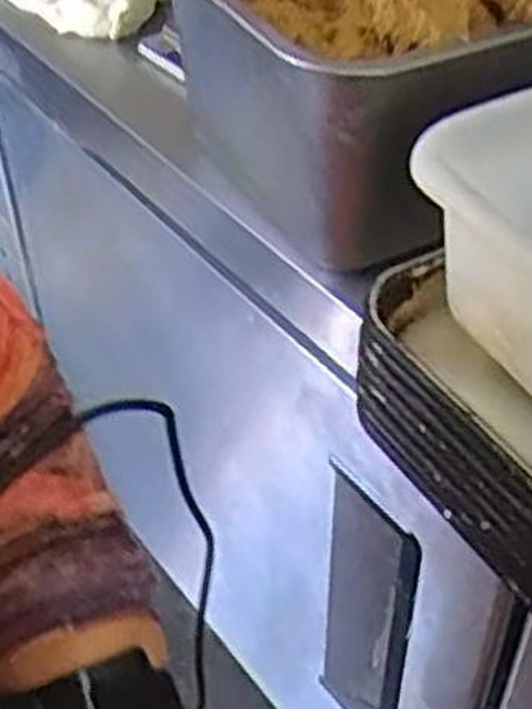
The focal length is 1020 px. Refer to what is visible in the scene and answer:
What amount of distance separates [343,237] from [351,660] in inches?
17.10

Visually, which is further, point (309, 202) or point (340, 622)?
point (340, 622)

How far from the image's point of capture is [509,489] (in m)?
0.42

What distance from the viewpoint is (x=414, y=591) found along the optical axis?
720 mm

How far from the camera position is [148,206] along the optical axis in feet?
2.73

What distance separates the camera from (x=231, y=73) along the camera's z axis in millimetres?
621

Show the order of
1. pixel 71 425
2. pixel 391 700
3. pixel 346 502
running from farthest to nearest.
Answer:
pixel 391 700, pixel 346 502, pixel 71 425

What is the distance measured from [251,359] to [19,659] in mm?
465

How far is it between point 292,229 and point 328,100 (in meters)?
0.13

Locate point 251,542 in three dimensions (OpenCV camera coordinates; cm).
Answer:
(-1.4, 17.6, 94.3)

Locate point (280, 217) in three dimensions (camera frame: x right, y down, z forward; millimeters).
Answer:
(10, -89, 676)

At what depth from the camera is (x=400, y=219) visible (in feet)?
1.91

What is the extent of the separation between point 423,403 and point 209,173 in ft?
1.14

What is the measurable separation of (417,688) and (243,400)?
26.8cm

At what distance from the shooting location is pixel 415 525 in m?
0.67

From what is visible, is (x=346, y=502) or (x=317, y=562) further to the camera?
(x=317, y=562)

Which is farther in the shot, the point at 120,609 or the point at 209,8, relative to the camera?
the point at 209,8

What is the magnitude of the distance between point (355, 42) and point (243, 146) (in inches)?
3.70

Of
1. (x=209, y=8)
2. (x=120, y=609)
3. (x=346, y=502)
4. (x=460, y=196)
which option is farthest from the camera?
(x=346, y=502)

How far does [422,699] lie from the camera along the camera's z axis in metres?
0.79

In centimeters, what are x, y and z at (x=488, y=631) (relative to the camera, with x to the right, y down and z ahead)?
(14.6, 18.2, 65.0)

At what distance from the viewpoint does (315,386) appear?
2.313 feet

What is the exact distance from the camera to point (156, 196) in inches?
31.33
